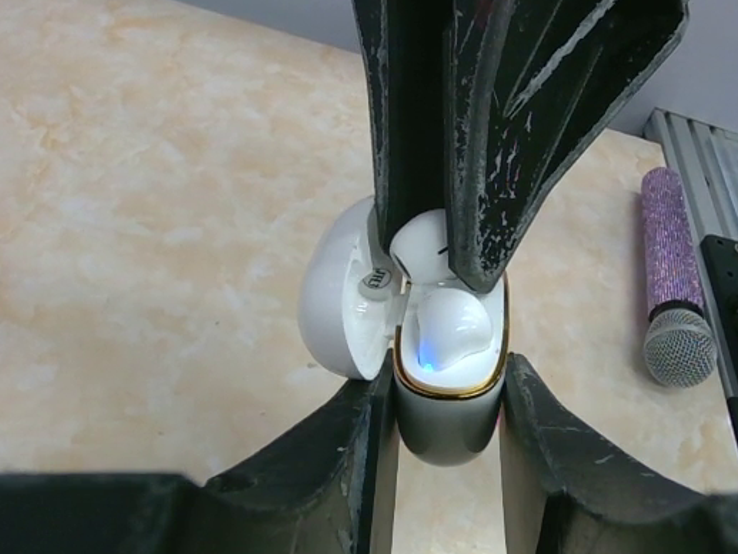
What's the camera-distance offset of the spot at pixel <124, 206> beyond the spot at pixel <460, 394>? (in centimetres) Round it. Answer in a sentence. Measured from the camera, the spot at pixel <124, 206> sits behind the spot at pixel <460, 394> by 34 cm.
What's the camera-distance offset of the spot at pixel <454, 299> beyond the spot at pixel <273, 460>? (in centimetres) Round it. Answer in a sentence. Measured from the camera, the spot at pixel <454, 299> sits behind the spot at pixel <273, 460> by 3 cm.
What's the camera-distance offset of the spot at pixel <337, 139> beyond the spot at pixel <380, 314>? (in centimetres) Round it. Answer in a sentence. Measured from the camera, the spot at pixel <337, 139> sits behind the spot at pixel <380, 314> by 42 cm.
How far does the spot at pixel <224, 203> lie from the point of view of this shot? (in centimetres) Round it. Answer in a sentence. The range from the camera to the spot at pixel <224, 203> is 47 cm.
